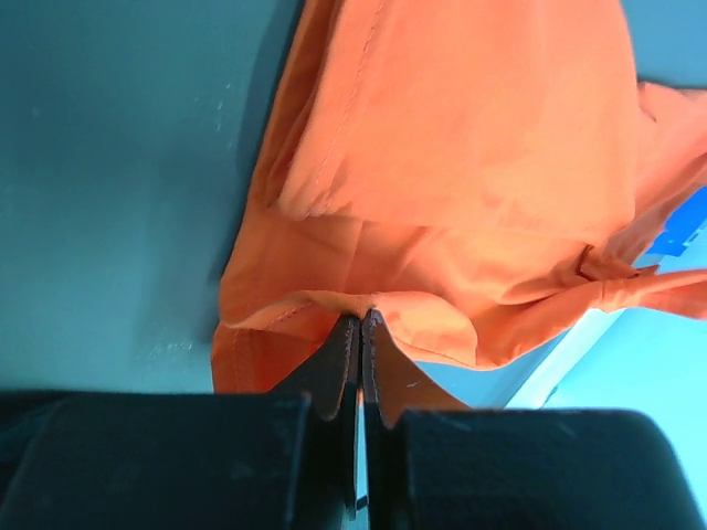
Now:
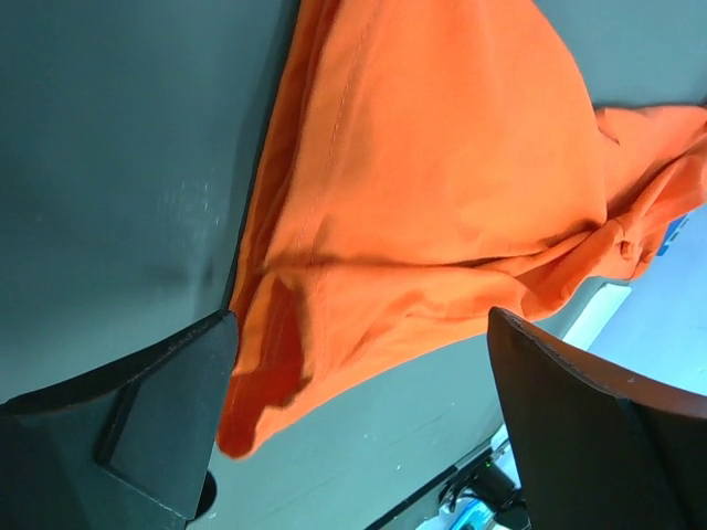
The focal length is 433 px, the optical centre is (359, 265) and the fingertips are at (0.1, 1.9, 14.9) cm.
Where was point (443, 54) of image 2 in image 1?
out of view
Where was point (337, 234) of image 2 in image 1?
[357, 177]
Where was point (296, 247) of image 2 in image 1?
[313, 186]
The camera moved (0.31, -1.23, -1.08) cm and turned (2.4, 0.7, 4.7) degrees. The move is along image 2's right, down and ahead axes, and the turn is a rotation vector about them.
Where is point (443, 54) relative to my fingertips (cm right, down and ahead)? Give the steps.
Same point in image 1: out of view, so can't triangulate
Estimated depth ≈ 14.8 cm
Right of the camera = (x - centre x) · depth / focal length = (443 - 359) · 14.8 / 433 = 2.9 cm
Down from the camera = (y - centre y) · depth / focal length = (54 - 265) · 14.8 / 433 = -7.2 cm
Offset = (right, down, depth) - fingertips = (2.9, -7.2, 14.8) - (0.1, 1.9, 14.9) = (2.8, -9.1, -0.1) cm
If I closed now, would that point be between the fingertips? no
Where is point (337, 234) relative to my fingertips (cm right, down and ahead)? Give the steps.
Same point in image 1: (357, 177)
Lens distortion: small
Corrected for the turn = (357, 177) rotated by (-2.4, -0.7, -4.7) degrees = (345, 196)
Disparity in y = 196 - 234 = -38 px
Pixels from centre = 196 - 265 = -69 px
Depth = (focal length · move down - pixels from centre · move ahead) / disparity = (433 · (-1.23) - (-69) · (-1.08)) / (-38) = (-532.59 - 74.52) / (-38) = -607.11 / (-38) = 16.0 cm
Right of the camera = (x - centre x) · depth / focal length = (337 - 359) · 16.0 / 433 = -0.8 cm
Down from the camera = (y - centre y) · depth / focal length = (234 - 265) · 16.0 / 433 = -1.1 cm
Offset = (right, down, depth) - fingertips = (-0.8, -1.1, 16.0) - (0.1, 1.9, 14.9) = (-0.9, -3.0, 1.1) cm
If I closed now, would that point be between the fingertips? no
